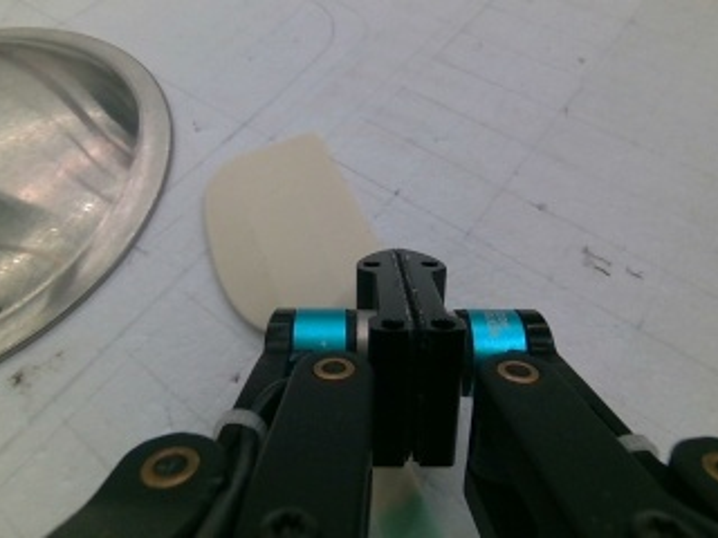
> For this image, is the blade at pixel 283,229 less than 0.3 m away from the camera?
yes
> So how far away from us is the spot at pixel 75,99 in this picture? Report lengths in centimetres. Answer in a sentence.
Measured from the camera, the spot at pixel 75,99 is 15.6 cm away.
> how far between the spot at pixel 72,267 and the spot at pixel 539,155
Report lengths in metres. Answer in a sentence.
Measured point to point, the spot at pixel 72,267 and the spot at pixel 539,155 are 0.136 m apart.
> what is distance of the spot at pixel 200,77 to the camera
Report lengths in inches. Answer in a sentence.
The depth of the spot at pixel 200,77 is 6.7 in.
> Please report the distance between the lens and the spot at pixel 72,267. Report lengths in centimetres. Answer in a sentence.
Looking through the camera, the spot at pixel 72,267 is about 12.8 cm away.
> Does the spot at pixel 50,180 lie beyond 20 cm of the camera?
no
